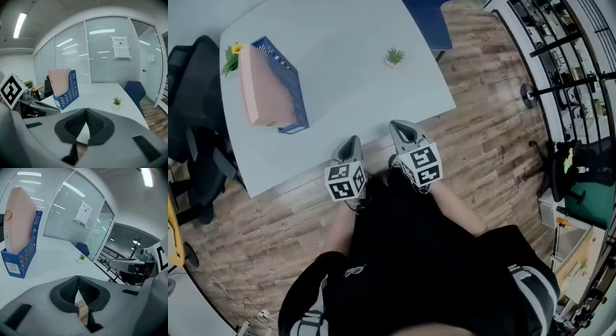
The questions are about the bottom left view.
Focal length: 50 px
I want to know how far point x=88, y=208 is from the camera. Answer in mm. Answer: 930
Say how far point x=88, y=208 is from point x=91, y=214. Answer in mm. Answer: 176
What depth does the camera see point x=91, y=214 at in mm? Answer: 1068
